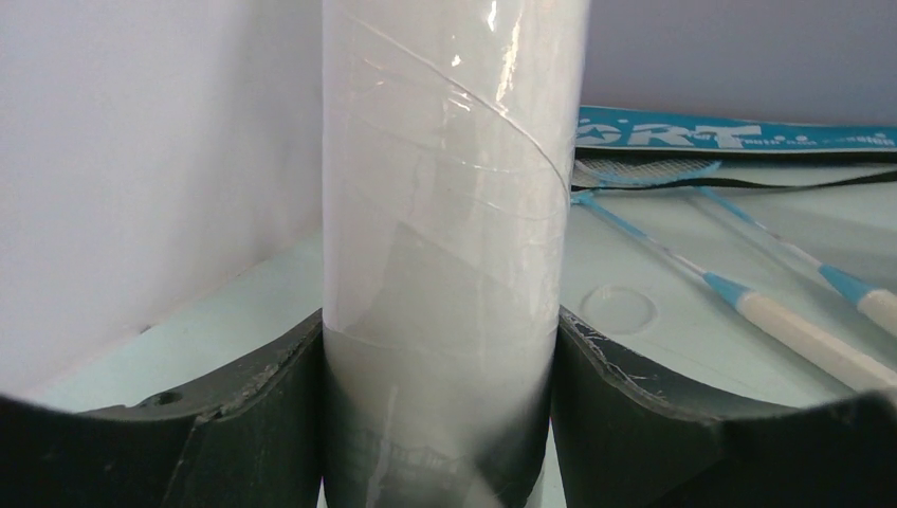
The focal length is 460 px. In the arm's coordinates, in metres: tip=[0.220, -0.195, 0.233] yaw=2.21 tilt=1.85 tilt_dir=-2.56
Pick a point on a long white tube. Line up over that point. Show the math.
Long white tube: at (453, 74)
Going straight down, the gripper lands: below the image
Offset right in the image ≈ 0.020 m
Offset up in the image ≈ -0.031 m (measured in the arm's xy plane; from this camera angle, the point appears above the landing spot)
Image right, in the arm's axes = (cos(yaw), sin(yaw)) = (cos(2.21), sin(2.21)) = (-0.597, 0.803)
Image up, in the arm's axes = (-sin(yaw), cos(yaw)) = (-0.803, -0.597)
Move = offset right · image right + offset up · image up = 0.020 · (-0.597, 0.803) + (-0.031) · (-0.803, -0.597) = (0.013, 0.035) m
New position = tip + move = (0.220, -0.195) + (0.013, 0.035) = (0.233, -0.160) m
Distance to move = √(0.013² + 0.035²) = 0.037 m
Lined up before moving (within 0.02 m)? 0.037 ≥ 0.02, so no
